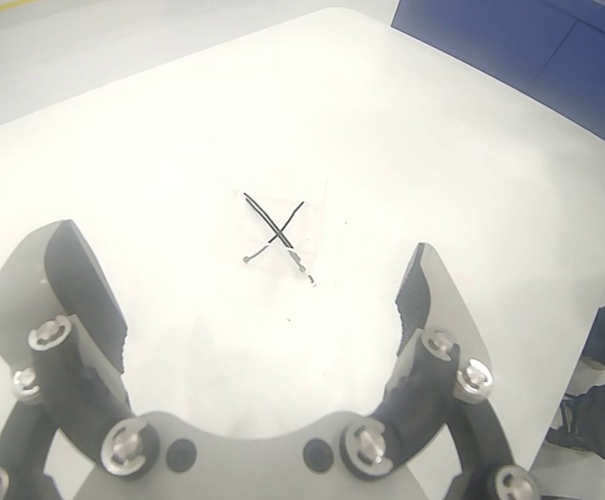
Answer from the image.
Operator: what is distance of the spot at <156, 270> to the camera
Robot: 27.2 centimetres
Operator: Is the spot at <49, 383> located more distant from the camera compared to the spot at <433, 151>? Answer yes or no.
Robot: no
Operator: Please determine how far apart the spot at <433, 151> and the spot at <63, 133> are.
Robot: 45.3 centimetres
